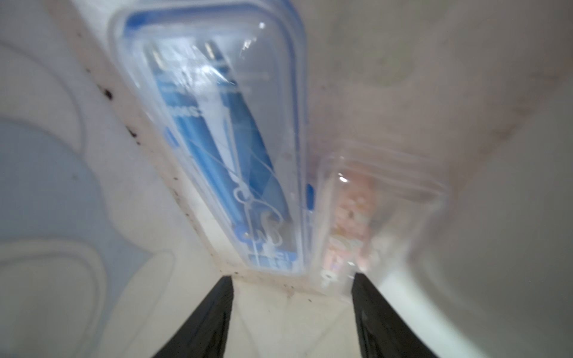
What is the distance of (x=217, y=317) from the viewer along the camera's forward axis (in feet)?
0.262

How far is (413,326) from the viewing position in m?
0.143

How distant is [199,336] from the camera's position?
6.6 cm

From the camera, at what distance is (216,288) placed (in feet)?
0.276

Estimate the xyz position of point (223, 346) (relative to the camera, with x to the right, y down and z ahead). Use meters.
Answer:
(-0.027, 0.068, 0.087)

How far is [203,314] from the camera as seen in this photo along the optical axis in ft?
0.235

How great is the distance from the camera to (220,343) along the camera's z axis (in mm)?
85

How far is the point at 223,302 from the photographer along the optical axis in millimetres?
86

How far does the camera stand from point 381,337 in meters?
0.071

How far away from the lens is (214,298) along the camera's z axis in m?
0.080
